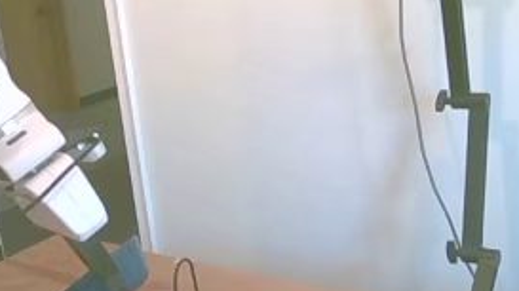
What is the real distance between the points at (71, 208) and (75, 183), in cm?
2.3
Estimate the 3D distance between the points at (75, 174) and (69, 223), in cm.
4.6
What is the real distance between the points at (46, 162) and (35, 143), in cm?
2.1
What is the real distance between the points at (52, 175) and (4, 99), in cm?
9.7
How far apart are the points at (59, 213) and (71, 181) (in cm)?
3.2
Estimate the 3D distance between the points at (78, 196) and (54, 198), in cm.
2.3
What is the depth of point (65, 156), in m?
0.70
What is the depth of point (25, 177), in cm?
69.2
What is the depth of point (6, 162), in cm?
68.5
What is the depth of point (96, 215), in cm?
69.6
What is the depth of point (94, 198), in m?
0.70
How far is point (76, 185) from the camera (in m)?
0.69
